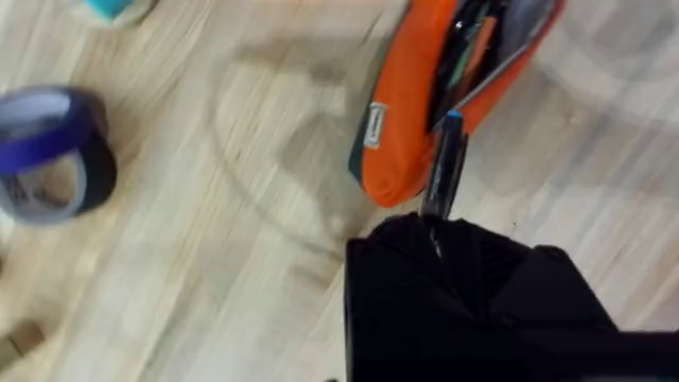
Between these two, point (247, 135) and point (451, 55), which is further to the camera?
point (247, 135)

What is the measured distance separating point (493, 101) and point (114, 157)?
1.170 feet

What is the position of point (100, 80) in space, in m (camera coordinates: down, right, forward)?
(-0.110, -0.227, 0.371)

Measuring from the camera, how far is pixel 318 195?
39.3 centimetres

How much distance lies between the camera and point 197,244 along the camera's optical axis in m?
0.41

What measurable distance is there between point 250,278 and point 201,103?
0.611 ft

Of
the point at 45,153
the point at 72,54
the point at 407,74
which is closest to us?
the point at 407,74

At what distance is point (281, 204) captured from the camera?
395 mm

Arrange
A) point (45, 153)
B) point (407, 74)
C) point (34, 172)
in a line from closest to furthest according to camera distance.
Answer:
point (407, 74), point (45, 153), point (34, 172)

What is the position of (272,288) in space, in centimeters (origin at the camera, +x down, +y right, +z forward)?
(10.0, -6.9, 41.4)

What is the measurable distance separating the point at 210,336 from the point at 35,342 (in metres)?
0.19

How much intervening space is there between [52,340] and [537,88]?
57.6 centimetres

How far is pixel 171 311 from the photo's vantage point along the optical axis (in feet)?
1.38

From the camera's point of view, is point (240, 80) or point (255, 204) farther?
point (255, 204)

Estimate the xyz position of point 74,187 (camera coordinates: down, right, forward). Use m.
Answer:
(-0.008, -0.266, 0.393)

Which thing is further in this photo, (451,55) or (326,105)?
(326,105)

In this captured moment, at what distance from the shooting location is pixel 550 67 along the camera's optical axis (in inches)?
14.44

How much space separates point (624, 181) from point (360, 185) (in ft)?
0.88

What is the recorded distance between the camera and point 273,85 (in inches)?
14.60

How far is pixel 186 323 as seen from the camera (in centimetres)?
42.3

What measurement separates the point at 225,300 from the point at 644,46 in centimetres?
48.5

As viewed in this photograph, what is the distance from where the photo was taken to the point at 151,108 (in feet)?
1.23

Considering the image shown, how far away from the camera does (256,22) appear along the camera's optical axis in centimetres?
35.9
